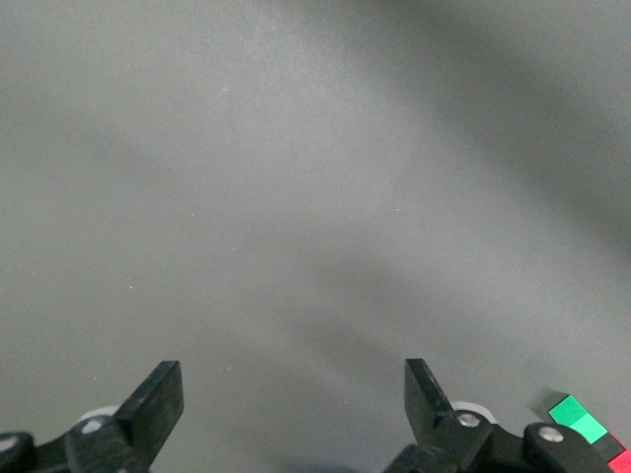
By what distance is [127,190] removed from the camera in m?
0.43

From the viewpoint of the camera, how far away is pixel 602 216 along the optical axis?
41.4cm

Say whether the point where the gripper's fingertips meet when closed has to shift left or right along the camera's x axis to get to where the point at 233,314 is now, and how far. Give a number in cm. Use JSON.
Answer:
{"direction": "left", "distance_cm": 9.1}

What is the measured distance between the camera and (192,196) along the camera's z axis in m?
0.43

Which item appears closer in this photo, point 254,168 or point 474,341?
point 254,168

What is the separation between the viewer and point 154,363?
46.8 centimetres

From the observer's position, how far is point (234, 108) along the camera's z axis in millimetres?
407

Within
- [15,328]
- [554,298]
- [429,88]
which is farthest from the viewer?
[15,328]

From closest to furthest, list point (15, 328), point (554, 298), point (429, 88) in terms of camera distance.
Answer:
point (429, 88), point (554, 298), point (15, 328)

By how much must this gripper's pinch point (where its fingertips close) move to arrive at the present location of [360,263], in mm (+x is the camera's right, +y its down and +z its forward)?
(58, -36, 269)

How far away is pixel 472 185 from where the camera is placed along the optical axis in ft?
1.36

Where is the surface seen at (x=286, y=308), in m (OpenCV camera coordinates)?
(-0.038, 0.080, 0.447)

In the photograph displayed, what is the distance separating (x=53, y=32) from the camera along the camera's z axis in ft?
1.31

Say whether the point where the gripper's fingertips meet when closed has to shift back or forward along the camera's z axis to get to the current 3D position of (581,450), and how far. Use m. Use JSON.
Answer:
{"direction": "back", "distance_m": 0.073}

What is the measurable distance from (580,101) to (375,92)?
20.9cm

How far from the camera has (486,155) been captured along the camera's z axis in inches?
16.04

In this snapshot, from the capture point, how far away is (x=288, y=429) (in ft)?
1.57

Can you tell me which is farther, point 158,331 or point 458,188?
point 158,331

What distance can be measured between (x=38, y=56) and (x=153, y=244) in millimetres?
231

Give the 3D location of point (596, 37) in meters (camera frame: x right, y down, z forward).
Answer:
(0.276, -0.201, 0.377)

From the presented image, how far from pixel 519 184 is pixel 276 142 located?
10.50 inches

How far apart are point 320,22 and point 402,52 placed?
0.293 ft

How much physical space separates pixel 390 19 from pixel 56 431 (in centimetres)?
63.0

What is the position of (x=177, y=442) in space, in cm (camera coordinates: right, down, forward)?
(-18.1, 26.0, 48.7)

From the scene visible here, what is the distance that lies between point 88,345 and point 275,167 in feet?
1.05

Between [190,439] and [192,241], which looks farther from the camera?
[190,439]

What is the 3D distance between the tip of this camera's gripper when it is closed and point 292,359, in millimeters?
306
